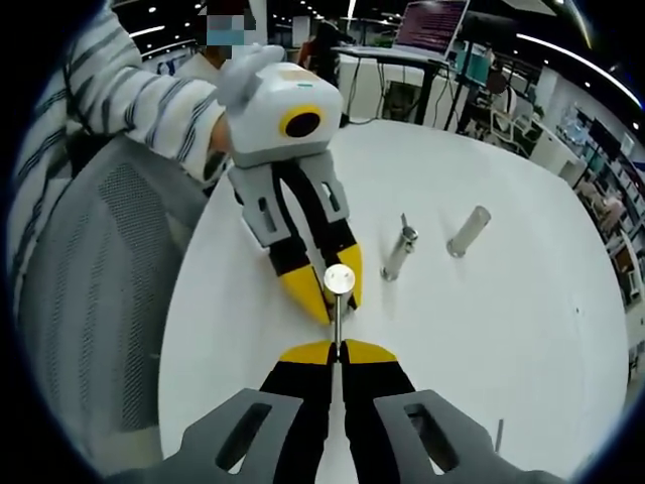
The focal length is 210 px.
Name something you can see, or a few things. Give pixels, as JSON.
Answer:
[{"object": "grey mesh chair", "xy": [91, 301]}]

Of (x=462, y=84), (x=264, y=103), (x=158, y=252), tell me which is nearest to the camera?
(x=264, y=103)

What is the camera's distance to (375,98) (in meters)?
1.48

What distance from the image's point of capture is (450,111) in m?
1.37

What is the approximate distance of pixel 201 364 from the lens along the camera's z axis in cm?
14.2

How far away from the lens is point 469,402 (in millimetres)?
126

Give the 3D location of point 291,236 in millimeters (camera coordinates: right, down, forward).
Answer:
(-28, -7, 144)

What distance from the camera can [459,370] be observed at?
0.15m

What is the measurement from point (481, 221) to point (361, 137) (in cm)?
27.8

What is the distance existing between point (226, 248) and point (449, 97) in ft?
6.73

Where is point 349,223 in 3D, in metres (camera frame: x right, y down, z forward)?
(0.018, -0.026, 0.238)

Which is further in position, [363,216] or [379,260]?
[363,216]

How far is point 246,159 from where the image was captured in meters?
0.13

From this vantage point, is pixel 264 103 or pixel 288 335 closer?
pixel 264 103

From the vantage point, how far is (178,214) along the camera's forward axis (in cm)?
21.8

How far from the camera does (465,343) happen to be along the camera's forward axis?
0.530ft

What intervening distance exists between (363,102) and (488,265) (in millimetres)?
1833

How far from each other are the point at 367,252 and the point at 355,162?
6.42 inches
